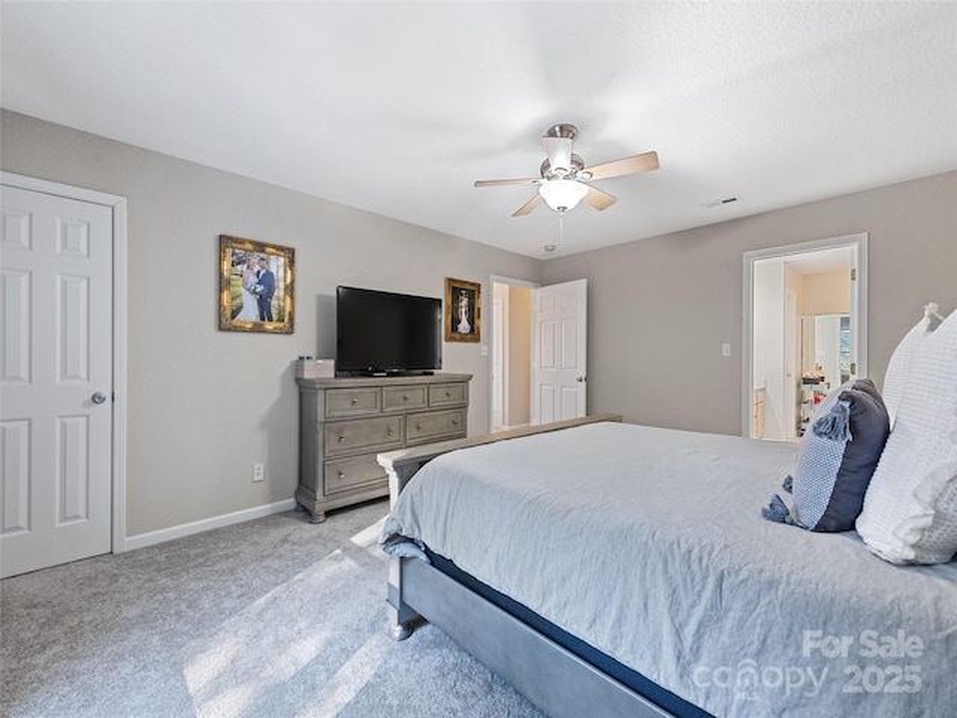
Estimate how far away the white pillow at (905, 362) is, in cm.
123.0
